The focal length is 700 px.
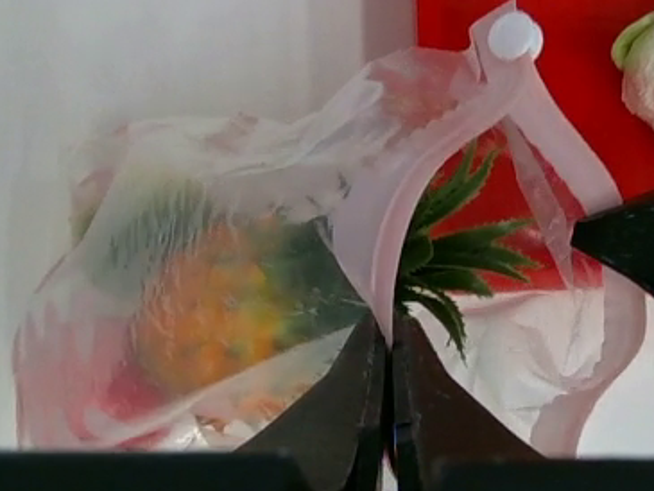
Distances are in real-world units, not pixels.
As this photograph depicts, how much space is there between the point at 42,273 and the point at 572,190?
0.315 meters

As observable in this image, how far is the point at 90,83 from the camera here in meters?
0.437

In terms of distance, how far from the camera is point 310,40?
45.2cm

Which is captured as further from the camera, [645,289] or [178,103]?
[178,103]

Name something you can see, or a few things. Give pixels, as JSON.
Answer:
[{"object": "zip-top bag", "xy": [189, 185]}, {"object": "orange pineapple", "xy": [214, 319]}, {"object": "white slider", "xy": [513, 34]}]

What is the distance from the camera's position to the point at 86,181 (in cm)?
43.2

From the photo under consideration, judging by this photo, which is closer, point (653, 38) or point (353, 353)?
point (353, 353)

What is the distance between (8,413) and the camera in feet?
1.413

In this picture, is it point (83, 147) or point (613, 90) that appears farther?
point (613, 90)

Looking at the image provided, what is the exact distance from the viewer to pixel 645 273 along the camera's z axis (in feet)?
0.824

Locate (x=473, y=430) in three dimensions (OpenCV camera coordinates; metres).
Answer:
(0.018, 0.023, 0.085)

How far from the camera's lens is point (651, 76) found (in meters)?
0.433

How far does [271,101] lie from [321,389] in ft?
1.203

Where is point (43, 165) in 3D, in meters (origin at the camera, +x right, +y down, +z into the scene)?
(-0.167, -0.047, 0.433)

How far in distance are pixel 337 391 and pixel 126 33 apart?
390 millimetres

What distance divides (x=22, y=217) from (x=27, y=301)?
5.0cm

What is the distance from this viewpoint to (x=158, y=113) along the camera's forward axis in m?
0.442

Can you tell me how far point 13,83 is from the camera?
16.99 inches
